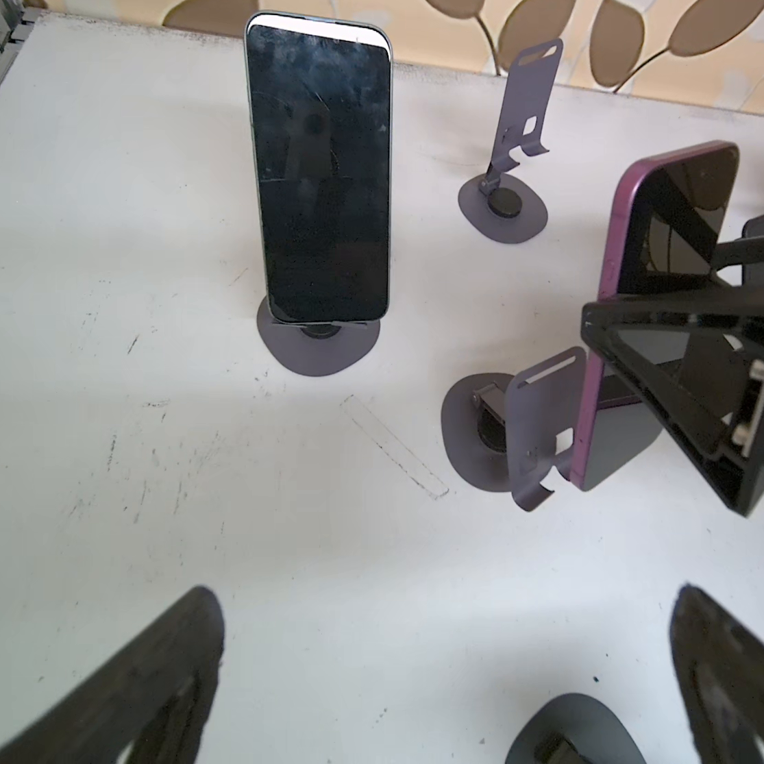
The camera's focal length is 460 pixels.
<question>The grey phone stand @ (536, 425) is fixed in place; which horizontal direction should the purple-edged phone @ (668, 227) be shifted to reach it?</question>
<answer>left</answer>
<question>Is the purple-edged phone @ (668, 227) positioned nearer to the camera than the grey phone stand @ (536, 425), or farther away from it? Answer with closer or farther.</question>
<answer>closer</answer>
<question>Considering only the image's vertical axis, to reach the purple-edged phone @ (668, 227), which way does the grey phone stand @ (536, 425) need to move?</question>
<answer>up</answer>
